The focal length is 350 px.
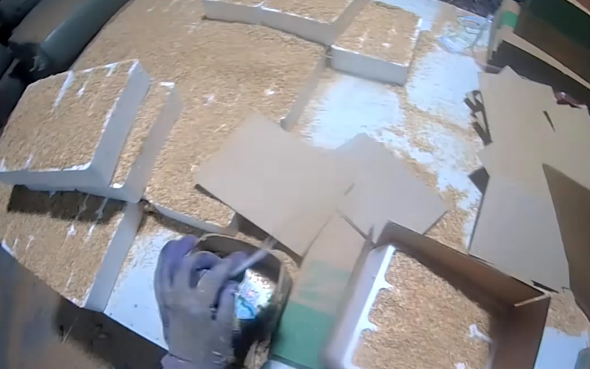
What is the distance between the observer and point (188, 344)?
0.291 metres

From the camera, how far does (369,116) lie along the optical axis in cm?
76.2

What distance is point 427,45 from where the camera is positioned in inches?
34.44

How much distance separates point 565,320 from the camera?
1.694ft

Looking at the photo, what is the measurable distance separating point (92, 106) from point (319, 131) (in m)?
0.473

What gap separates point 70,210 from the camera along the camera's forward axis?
63.4 centimetres

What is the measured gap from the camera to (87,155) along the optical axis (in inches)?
19.76

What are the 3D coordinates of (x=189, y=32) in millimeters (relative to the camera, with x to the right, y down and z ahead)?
(-290, -418, 839)

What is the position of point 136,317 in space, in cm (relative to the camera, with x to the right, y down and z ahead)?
(-32.0, 24.2, 59.2)

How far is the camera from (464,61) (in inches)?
33.52

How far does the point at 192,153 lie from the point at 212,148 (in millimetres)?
44

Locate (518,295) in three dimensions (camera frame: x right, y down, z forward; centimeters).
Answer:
(35.4, 16.4, 44.2)

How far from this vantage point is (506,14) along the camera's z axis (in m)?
0.765

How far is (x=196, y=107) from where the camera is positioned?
0.715 m

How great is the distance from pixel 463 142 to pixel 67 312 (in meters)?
1.754
